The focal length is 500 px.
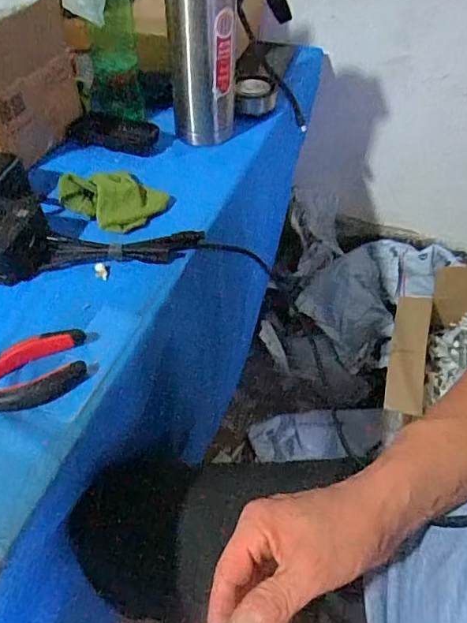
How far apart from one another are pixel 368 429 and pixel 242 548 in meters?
0.74

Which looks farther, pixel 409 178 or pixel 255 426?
pixel 255 426

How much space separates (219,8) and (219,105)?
0.369 feet

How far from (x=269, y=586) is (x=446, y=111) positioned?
799 mm

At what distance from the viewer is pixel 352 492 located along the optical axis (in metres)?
0.32

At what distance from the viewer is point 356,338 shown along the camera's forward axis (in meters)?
1.04

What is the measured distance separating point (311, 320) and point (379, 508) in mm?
744

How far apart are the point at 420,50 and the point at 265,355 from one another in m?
0.60

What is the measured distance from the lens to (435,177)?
0.93m

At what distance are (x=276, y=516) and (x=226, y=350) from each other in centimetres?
31.9

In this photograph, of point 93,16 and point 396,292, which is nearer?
point 93,16

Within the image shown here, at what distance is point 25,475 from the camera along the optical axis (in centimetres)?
34.3

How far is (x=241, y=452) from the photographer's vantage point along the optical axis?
1.02 meters

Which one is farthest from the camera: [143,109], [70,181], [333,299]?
[333,299]

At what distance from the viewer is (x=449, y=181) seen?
0.93m

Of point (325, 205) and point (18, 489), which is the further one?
point (325, 205)

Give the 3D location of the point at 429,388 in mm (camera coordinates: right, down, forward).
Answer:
(363, 143, 941)

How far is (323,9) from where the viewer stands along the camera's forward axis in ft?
2.65

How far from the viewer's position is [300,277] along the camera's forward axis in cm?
102.4

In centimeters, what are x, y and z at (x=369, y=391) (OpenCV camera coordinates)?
(28.0, 16.5, 103.8)

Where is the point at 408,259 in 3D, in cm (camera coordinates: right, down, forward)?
(35.2, -10.4, 101.7)

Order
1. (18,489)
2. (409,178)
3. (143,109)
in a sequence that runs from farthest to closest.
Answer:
(409,178) > (143,109) > (18,489)

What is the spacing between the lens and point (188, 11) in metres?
0.51
